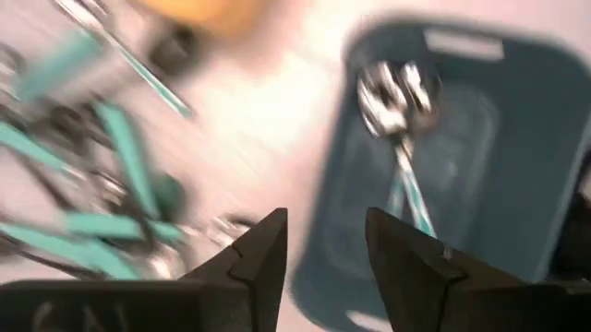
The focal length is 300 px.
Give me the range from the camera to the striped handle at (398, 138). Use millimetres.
238
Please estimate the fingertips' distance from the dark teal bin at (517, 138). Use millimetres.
188
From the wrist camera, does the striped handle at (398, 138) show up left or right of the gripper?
right
